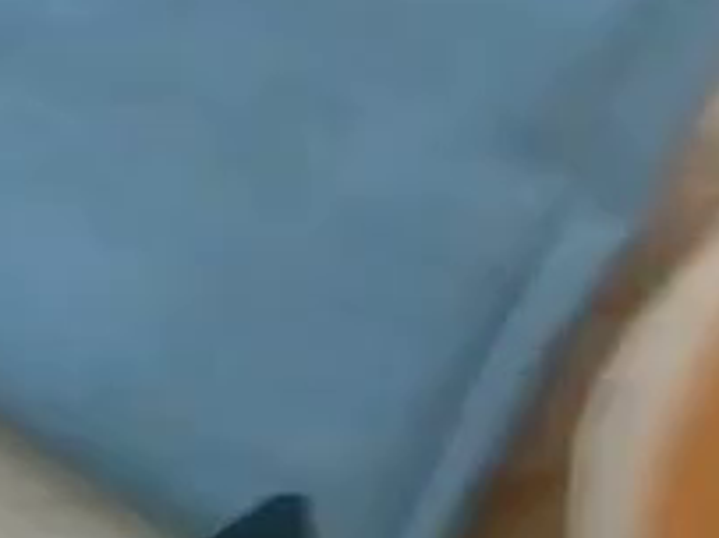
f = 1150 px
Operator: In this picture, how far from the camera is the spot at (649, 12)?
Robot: The estimated depth of the spot at (649, 12) from the camera is 16.1 centimeters.
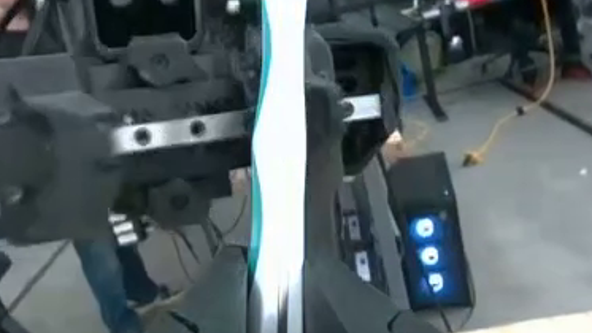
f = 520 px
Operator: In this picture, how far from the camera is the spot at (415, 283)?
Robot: The estimated depth of the spot at (415, 283) from the camera is 198.3 centimeters.
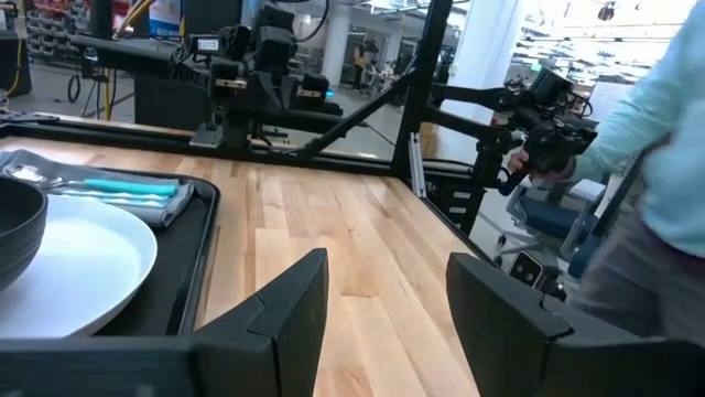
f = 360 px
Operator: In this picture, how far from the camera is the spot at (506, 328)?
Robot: The estimated depth of the spot at (506, 328) from the camera is 7.2 centimeters.
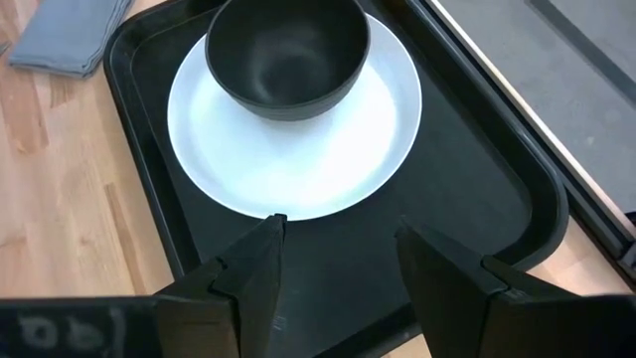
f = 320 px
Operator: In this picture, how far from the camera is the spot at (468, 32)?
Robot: The estimated depth of the spot at (468, 32) from the camera is 137.8 centimeters.
